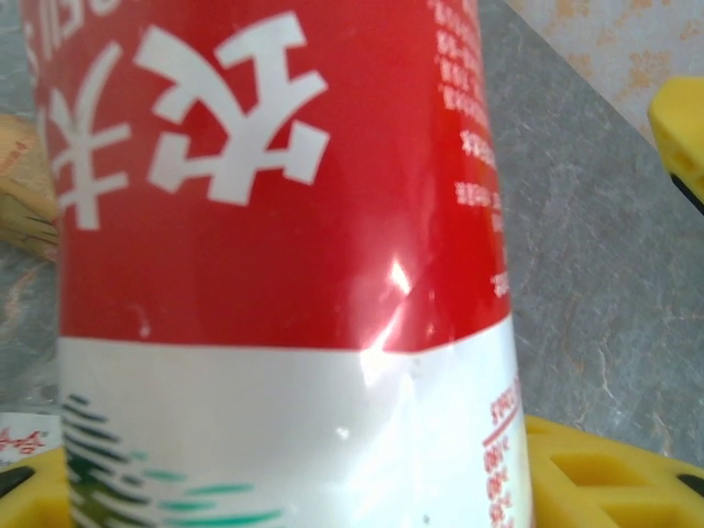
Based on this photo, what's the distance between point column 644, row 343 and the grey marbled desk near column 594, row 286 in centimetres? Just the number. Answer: 6.3
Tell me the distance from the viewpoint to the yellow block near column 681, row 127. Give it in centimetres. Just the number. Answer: 16.3
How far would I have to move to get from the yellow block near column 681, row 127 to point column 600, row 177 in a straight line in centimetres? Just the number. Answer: 34.7
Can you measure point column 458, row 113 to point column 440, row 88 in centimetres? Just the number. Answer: 0.4
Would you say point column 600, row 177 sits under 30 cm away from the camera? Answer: no
